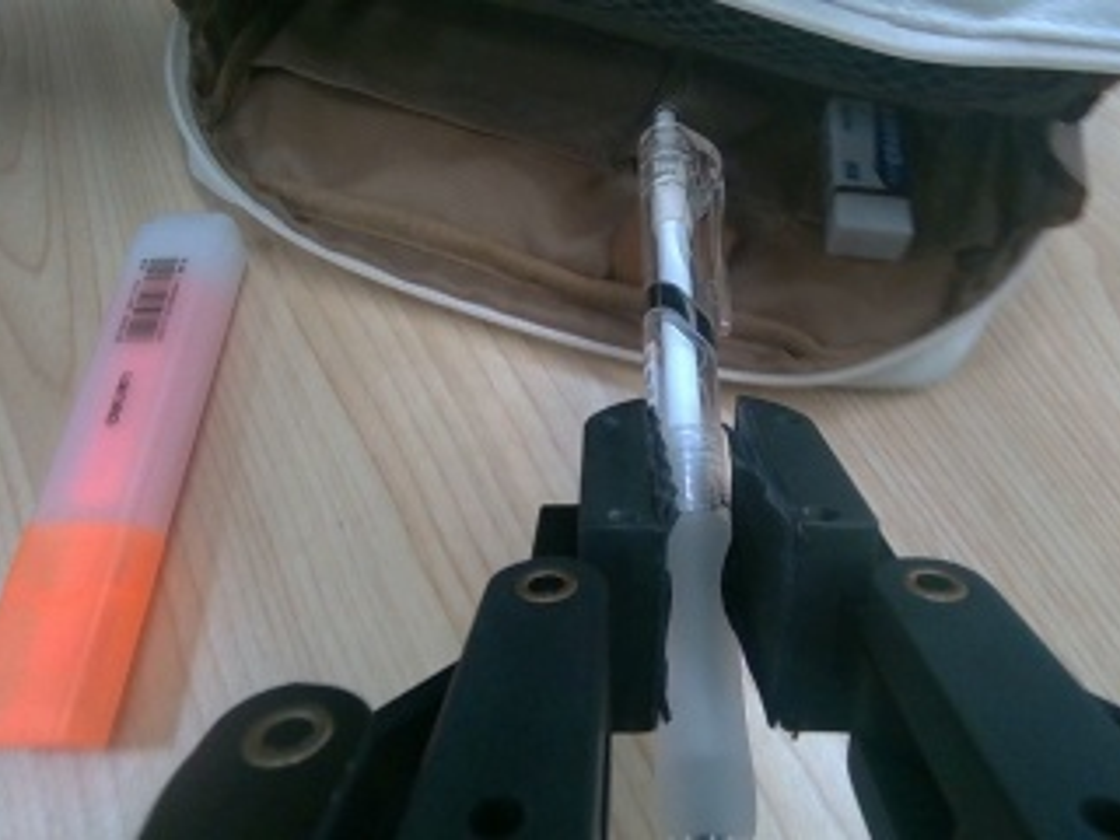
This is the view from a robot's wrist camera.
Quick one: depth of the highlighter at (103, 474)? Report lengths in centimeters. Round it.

About 15 centimeters from the camera.

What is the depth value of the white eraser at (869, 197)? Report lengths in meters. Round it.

It's 0.17 meters away.

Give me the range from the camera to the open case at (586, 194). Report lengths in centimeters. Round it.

18 centimeters, roughly.

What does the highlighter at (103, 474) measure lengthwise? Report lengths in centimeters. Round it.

About 12 centimeters.

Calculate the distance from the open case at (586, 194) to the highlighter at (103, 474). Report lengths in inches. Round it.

I get 5 inches.

